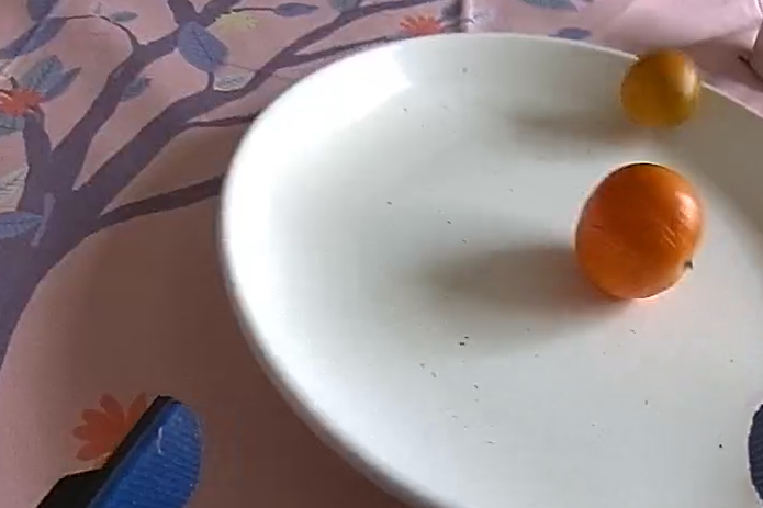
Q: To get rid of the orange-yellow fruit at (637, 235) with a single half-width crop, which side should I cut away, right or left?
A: right
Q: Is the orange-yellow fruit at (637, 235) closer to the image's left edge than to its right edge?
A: no
